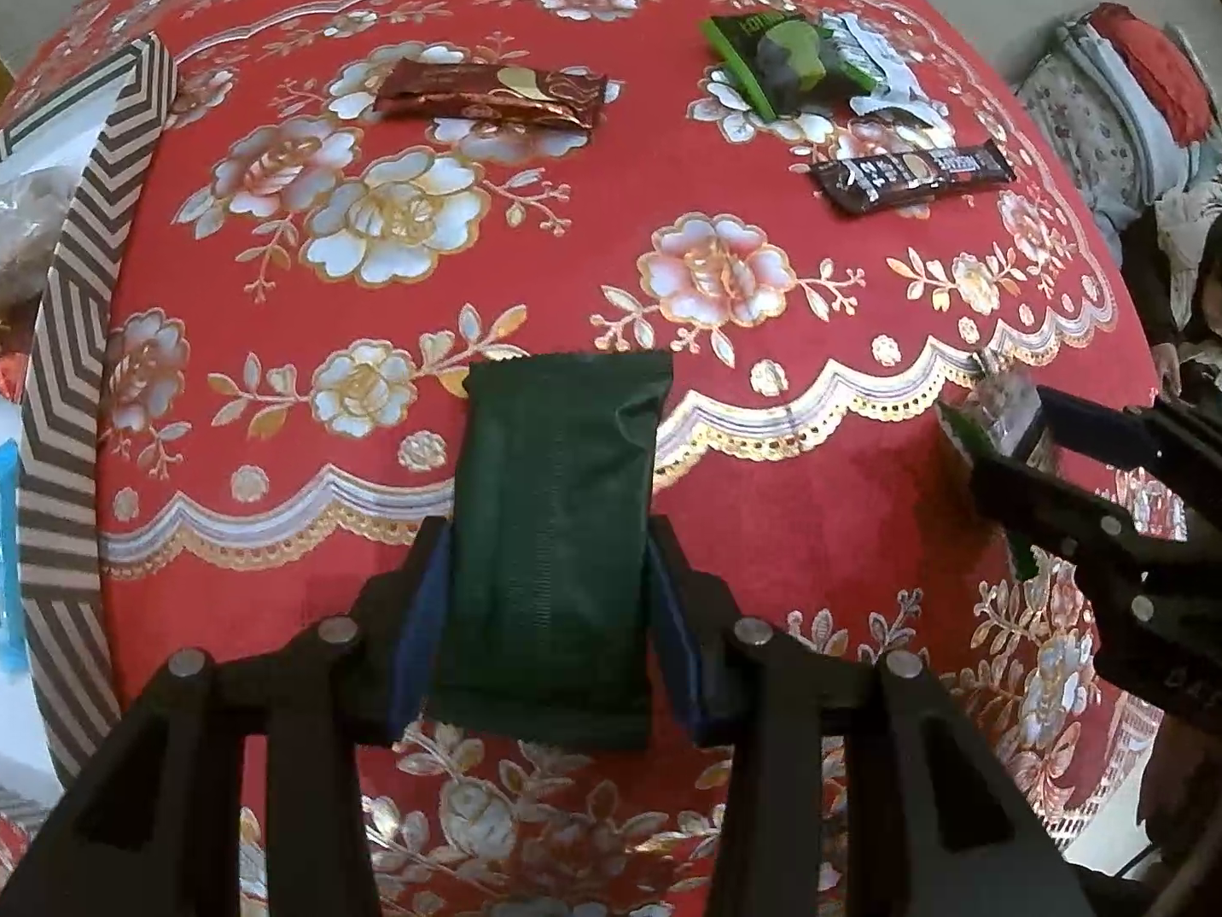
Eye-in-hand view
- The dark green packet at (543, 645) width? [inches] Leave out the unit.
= 1.6
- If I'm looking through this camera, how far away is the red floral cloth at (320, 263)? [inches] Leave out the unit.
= 6.0
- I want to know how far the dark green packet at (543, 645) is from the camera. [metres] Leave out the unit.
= 0.102
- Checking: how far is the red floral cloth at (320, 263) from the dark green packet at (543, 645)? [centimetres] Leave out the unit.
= 12.8
